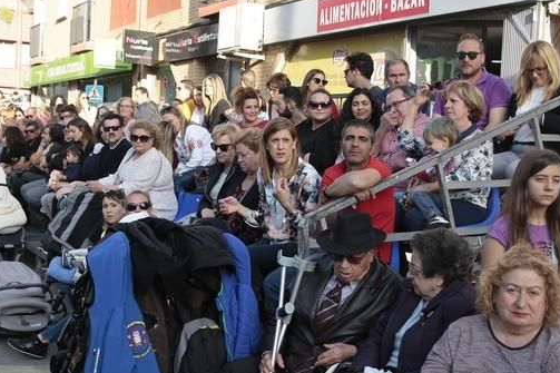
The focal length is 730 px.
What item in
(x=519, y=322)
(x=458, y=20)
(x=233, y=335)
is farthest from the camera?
(x=458, y=20)

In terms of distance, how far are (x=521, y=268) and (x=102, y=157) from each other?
6442mm

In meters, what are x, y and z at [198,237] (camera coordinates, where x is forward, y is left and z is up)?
(4.51, 0.50, -0.32)

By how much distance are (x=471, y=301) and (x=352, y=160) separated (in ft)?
5.58

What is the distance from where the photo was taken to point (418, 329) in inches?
143

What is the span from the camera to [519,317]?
3.10 metres

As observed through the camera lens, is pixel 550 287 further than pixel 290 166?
No

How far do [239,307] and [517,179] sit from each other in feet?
5.99

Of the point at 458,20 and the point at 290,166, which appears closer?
the point at 290,166

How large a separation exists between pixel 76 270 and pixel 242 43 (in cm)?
906

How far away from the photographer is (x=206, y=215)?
6375 mm

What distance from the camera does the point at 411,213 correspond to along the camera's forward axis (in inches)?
203

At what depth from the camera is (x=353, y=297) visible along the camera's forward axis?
13.6 feet

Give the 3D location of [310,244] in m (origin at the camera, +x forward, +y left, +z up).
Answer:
(4.49, -0.18, -0.35)

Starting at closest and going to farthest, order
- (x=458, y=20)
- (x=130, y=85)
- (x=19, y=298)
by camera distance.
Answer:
(x=19, y=298)
(x=458, y=20)
(x=130, y=85)

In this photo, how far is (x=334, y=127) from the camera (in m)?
6.68

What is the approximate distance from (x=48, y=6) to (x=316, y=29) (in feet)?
72.0

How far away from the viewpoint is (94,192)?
771 cm

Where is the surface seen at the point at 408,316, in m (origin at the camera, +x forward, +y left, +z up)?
(3.84, -0.67, -0.68)

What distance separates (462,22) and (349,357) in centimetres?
695

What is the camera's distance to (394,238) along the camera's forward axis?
480cm

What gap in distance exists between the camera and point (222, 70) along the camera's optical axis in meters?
16.7
